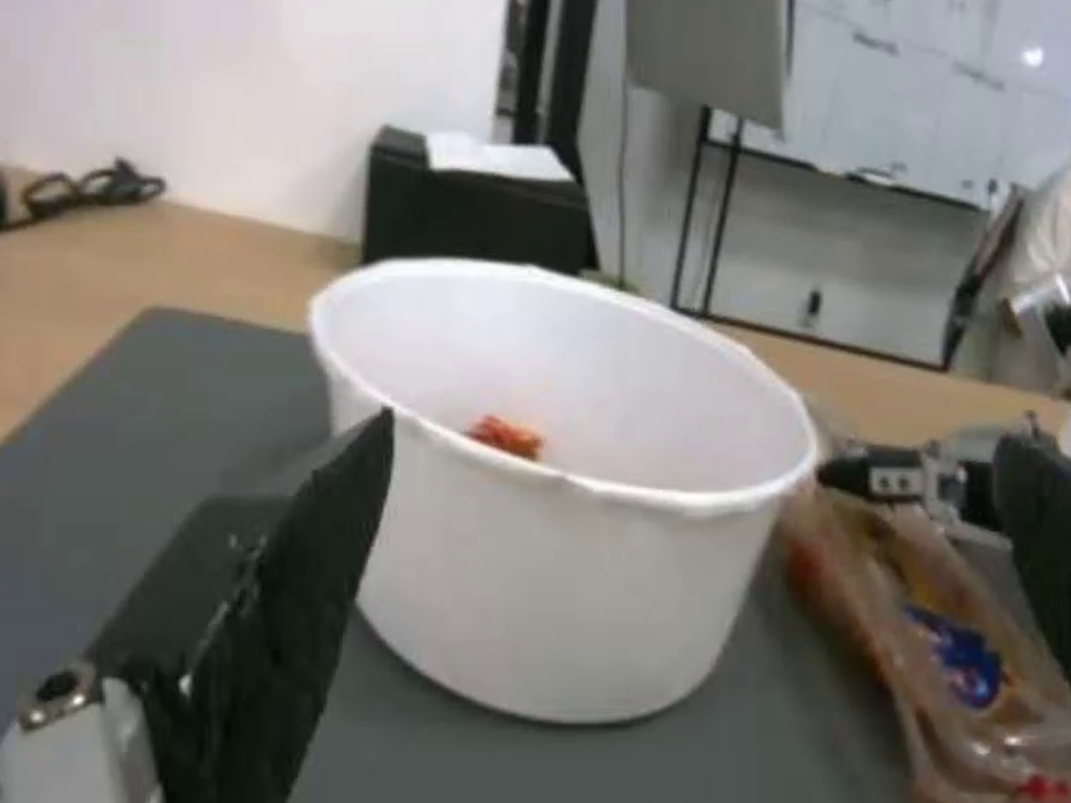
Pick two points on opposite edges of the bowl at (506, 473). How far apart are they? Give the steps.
Actual span ≈ 17.9 cm
Edges: (328, 384), (746, 593)
Apparent span = √((746 − 328)² + (593 − 384)²) = 467 px
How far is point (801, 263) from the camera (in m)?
3.125
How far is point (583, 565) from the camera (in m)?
0.279
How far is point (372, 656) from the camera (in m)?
0.322
